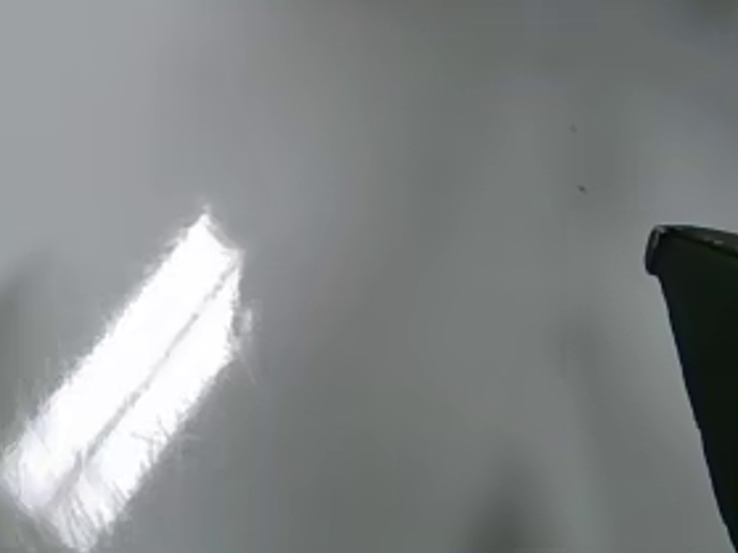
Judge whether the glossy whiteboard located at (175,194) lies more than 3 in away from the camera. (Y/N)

Y.

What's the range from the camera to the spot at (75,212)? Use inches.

About 5.3 in.

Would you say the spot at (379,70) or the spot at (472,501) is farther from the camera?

The spot at (379,70).

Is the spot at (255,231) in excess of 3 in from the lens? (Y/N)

Y.

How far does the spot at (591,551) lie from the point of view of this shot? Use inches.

About 5.3 in.

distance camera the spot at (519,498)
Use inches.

About 5.3 in.

